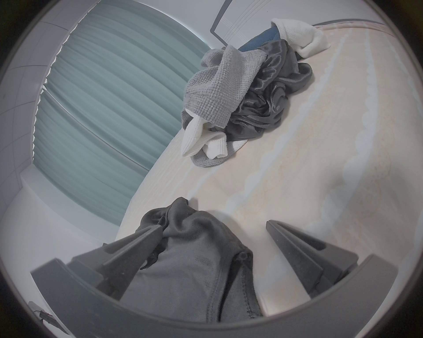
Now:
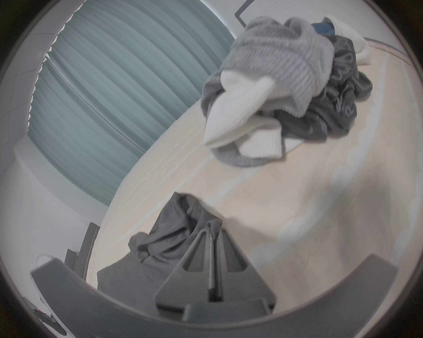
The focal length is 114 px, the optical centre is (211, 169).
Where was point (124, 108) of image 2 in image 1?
[124, 131]
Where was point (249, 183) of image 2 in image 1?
[213, 177]
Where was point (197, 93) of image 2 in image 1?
hidden
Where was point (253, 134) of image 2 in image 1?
[208, 144]
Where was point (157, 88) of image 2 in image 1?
[152, 110]
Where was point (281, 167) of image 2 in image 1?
[232, 162]
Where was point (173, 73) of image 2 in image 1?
[165, 94]
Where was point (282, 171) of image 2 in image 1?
[232, 164]
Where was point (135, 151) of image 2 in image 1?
[139, 170]
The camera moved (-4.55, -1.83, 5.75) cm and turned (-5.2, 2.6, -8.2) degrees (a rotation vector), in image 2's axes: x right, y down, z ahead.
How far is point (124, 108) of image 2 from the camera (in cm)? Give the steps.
Same point in image 1: (124, 131)
Lens distortion: too large to triangulate
Depth ≈ 101.0 cm
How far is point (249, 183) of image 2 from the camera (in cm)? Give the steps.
Same point in image 1: (213, 177)
Lens distortion: small
With the camera's turn undone = (213, 177) rotated by (5.2, -2.6, 8.2) degrees = (207, 167)
Disparity in x = 207 − 249 = -42 px
Pixels from centre = 207 − 211 = -4 px
Depth = (focal length × move right − pixels from centre × move ahead) / disparity = (114 × (-4.55) − (-4) × 5.75) / (-42) = (-518.7 − (-23)) / (-42) = -495.7 / (-42) = 11.8 cm
